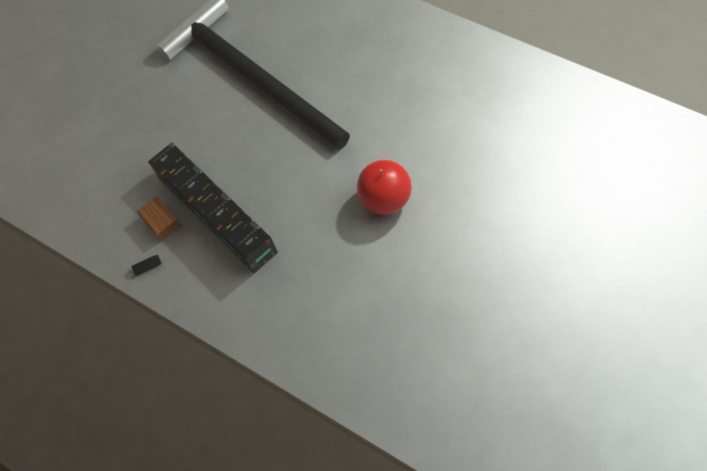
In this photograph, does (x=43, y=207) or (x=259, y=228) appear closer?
(x=259, y=228)

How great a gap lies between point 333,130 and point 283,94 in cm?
8.8

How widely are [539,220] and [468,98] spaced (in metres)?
0.191

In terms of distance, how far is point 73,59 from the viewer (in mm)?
1203

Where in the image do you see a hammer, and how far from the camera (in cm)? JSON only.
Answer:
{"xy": [248, 70], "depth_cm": 112.9}

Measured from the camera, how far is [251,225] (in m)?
1.006

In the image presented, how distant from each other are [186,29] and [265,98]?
151 mm

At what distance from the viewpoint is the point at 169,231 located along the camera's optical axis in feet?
3.463

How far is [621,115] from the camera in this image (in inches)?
41.80

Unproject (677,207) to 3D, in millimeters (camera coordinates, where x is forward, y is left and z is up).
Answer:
(1000, -373, 32)

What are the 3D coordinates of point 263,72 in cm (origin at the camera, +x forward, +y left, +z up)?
(112.4, 11.7, 21.1)

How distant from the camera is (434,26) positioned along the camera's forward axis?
1.154 metres

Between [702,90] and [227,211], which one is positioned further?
[702,90]

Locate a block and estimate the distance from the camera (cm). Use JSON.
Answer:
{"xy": [159, 218], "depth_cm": 105.1}

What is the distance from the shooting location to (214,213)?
1019 millimetres

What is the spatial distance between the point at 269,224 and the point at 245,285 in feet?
0.271

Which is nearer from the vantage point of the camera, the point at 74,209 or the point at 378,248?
the point at 378,248

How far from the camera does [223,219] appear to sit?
39.92 inches

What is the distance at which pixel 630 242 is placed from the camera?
0.989 m
